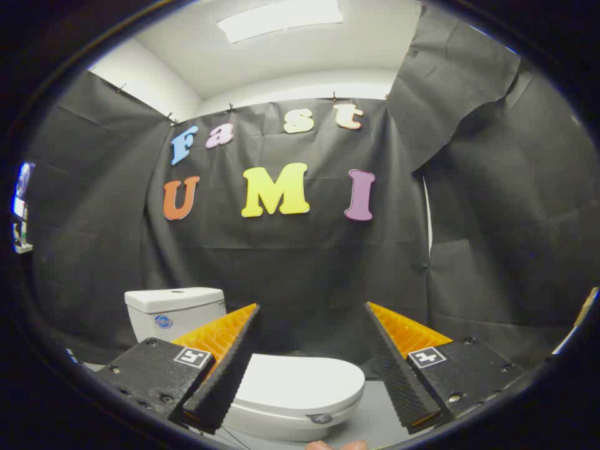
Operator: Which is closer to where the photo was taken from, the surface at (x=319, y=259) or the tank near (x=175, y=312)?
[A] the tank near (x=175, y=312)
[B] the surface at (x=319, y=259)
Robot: A
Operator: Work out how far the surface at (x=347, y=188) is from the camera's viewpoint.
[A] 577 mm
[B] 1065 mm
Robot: B
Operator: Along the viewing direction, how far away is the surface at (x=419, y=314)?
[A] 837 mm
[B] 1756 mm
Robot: A
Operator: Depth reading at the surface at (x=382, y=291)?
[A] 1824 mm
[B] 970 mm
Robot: B
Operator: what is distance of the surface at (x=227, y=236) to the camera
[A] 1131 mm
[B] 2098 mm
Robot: A
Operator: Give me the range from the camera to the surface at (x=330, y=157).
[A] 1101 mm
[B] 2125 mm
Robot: A
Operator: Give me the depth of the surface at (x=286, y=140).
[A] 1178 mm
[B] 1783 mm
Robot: A
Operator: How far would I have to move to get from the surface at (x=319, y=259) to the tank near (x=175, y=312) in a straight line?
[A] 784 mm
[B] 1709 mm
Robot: A
